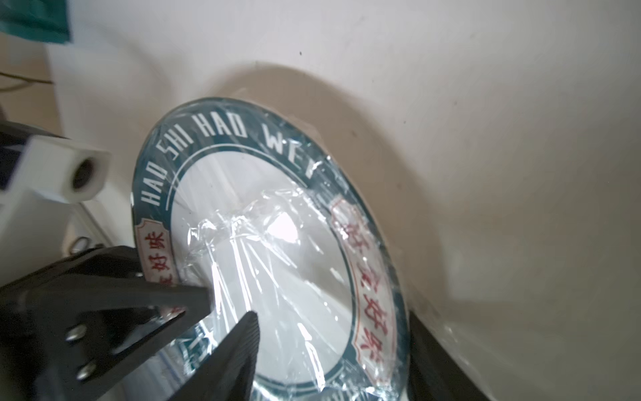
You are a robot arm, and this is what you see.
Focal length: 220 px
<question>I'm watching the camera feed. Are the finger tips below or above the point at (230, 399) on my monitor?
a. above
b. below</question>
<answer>a.</answer>
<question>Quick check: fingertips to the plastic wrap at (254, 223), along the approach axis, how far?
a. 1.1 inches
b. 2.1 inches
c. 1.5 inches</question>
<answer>c.</answer>
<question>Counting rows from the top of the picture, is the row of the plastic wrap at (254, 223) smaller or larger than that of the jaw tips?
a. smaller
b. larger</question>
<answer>a.</answer>
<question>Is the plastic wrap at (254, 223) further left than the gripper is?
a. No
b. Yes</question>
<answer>b.</answer>
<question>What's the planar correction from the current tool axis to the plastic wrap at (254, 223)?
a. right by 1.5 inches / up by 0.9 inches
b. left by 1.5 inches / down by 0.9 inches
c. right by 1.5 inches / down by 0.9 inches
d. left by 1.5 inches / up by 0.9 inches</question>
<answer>d.</answer>
